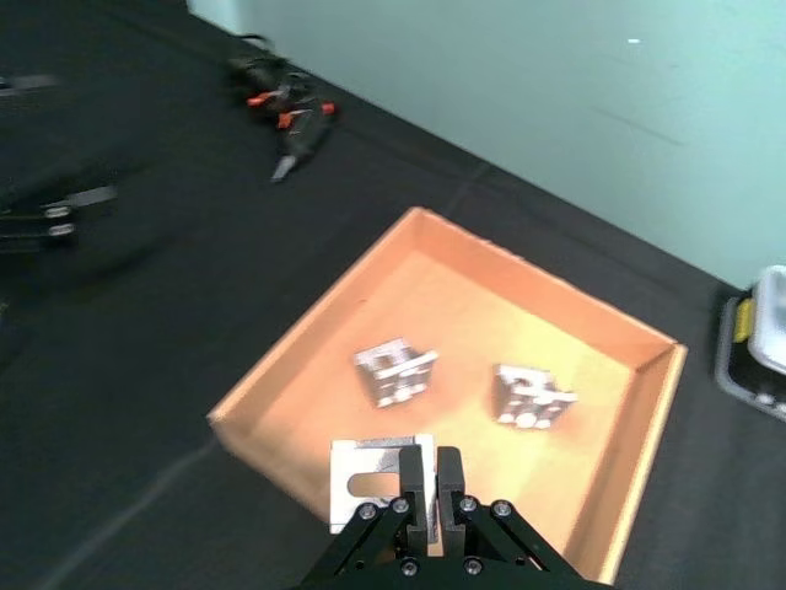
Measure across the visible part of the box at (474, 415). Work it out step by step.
Actual size ~ 20.3 cm
Edge pixels: (295, 324), (639, 499)
Size in the image = sqrt((639 - 295)**2 + (499 - 324)**2) = 386 px
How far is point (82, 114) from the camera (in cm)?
43.7
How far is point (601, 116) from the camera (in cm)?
63.9
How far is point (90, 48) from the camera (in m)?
0.503
